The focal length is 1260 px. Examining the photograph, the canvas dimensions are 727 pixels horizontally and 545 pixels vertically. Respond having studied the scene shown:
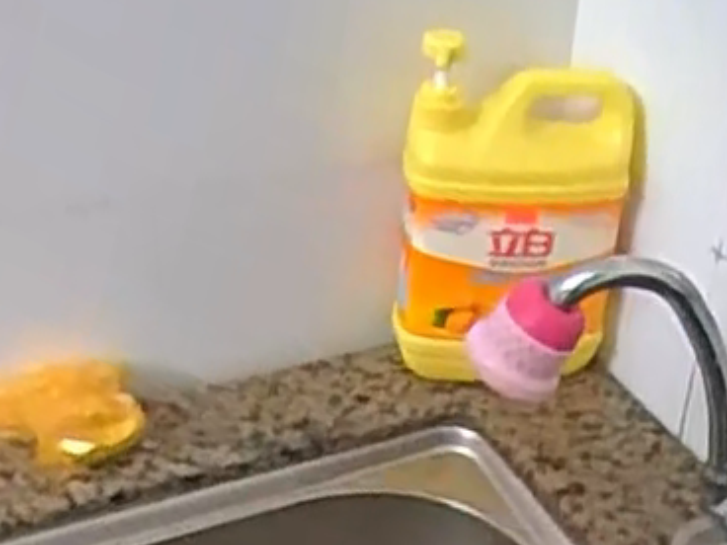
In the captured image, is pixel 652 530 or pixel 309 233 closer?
pixel 652 530

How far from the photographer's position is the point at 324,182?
0.905 metres

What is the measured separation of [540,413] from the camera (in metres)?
0.863

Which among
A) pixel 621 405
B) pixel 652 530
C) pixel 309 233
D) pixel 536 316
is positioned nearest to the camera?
pixel 536 316

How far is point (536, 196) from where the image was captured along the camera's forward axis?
2.575ft

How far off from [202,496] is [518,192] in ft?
0.899

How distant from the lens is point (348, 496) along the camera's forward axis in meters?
0.837

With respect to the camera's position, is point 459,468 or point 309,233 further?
point 309,233

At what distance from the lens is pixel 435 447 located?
84.6cm

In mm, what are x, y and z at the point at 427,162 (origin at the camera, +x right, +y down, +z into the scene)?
(41, -69, 796)

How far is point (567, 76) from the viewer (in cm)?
76.3

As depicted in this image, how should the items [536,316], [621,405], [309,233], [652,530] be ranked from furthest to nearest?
1. [309,233]
2. [621,405]
3. [652,530]
4. [536,316]

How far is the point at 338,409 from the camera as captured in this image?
87.5 cm

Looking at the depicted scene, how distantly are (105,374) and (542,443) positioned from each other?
0.947ft

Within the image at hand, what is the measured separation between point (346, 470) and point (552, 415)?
0.148 m

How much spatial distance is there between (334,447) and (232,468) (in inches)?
2.82

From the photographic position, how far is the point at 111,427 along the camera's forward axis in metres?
0.803

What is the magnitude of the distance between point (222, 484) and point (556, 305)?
299 mm

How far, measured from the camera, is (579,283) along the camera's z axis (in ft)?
1.973

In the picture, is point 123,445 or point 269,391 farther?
point 269,391

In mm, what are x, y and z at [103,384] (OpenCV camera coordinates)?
(-164, 71, 827)

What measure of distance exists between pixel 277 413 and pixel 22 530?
18.3 centimetres

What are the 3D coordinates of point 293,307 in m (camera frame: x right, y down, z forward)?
(-0.054, 0.027, 0.992)
